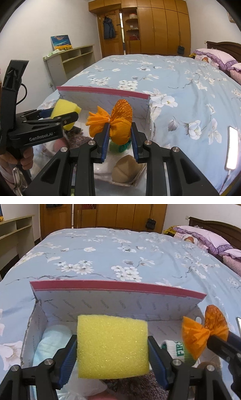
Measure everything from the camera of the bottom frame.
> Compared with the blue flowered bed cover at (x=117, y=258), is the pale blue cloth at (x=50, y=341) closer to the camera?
Yes.
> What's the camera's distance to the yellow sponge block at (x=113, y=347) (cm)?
Roughly 9.9 centimeters.
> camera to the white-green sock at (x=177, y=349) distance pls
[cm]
Roughly 16.1 centimeters.
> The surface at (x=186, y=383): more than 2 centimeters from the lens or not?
Yes.
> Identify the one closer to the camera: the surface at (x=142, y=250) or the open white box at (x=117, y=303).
The open white box at (x=117, y=303).
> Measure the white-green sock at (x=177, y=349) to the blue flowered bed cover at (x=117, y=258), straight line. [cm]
Roughly 38.1 centimeters.
